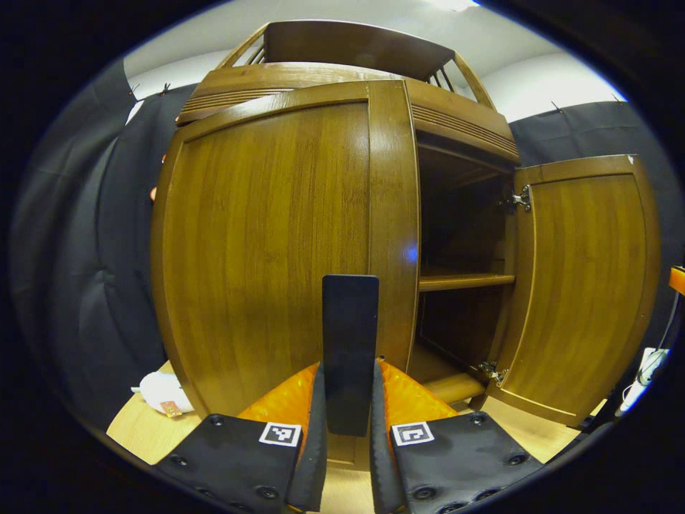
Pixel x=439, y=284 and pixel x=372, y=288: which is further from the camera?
pixel x=439, y=284
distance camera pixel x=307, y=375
approximately 11.3 cm
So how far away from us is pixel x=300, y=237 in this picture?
approximately 16.5 cm
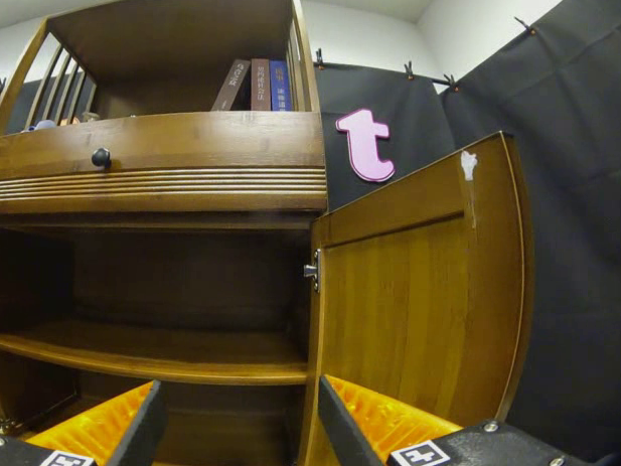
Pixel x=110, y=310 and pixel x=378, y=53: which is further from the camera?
pixel x=378, y=53
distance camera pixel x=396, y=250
approximately 22.6 cm
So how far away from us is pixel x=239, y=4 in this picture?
approximately 55.3 cm
